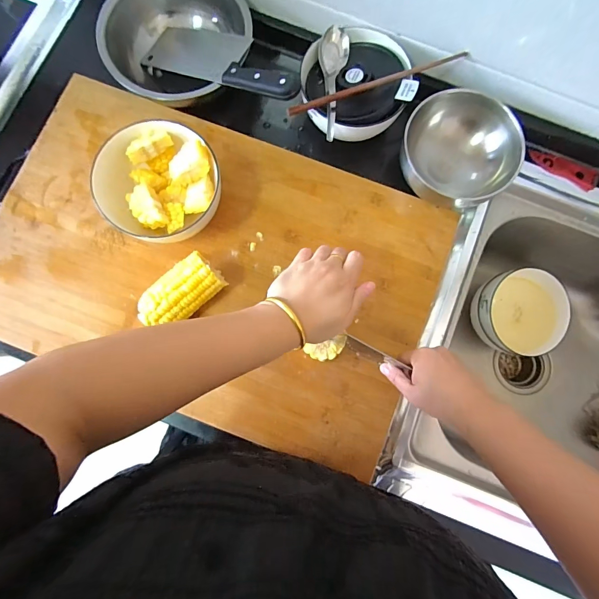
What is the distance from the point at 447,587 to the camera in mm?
152

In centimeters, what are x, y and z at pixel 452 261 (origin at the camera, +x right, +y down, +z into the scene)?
(21.8, -5.4, 49.8)

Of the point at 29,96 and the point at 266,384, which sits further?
the point at 29,96

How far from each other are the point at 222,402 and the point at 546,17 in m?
0.693

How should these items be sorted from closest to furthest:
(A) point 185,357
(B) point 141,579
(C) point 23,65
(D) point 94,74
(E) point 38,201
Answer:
1. (B) point 141,579
2. (A) point 185,357
3. (E) point 38,201
4. (C) point 23,65
5. (D) point 94,74

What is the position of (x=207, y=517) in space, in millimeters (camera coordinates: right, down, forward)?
(-38, 91, 147)

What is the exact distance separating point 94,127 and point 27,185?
0.406 feet

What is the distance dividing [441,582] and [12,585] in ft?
0.530

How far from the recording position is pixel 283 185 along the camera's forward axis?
49.4cm

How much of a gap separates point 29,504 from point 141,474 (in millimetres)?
50

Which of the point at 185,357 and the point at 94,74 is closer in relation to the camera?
the point at 185,357

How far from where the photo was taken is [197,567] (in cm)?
12.9

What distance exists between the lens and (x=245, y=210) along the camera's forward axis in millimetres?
490

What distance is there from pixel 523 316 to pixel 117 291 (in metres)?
0.658

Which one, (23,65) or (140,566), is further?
(23,65)

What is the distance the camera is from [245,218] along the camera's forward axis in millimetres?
489

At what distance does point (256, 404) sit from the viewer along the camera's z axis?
0.452 metres

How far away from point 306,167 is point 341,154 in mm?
123

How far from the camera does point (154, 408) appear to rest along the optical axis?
0.252 meters

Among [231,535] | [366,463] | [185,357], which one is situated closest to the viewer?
[231,535]

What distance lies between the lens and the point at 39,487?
6.05 inches

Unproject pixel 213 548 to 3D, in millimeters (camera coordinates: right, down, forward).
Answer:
(-33, 96, 136)

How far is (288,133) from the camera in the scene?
537 mm
